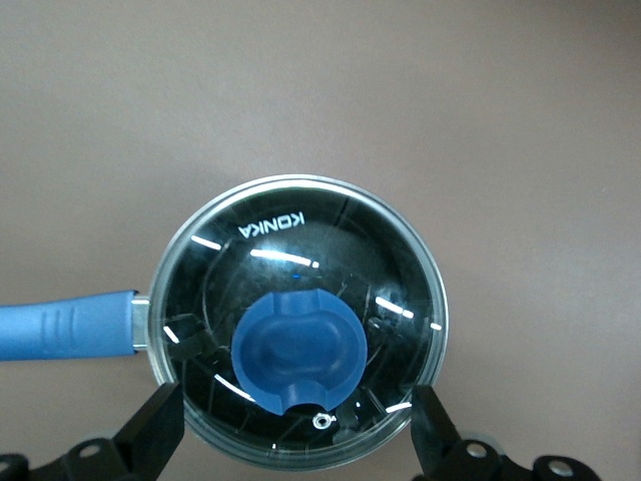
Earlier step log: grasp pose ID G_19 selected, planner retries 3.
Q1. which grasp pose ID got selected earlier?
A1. The selected grasp pose ID was G_19.

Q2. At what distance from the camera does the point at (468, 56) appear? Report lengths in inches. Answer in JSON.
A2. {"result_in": 12.1}

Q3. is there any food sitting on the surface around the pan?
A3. No, none

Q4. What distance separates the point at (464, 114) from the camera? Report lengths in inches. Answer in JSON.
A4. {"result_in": 12.2}

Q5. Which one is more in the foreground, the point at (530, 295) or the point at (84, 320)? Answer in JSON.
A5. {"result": "point at (84, 320)"}

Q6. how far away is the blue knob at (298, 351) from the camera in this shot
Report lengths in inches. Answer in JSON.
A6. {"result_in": 7.2}

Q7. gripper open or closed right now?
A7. Open

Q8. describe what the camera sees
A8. A pan with a blue handle and a glass lid with a blue knob sits on a plain brownish-grey surface, with two black gripper fingers at the bottom edge.

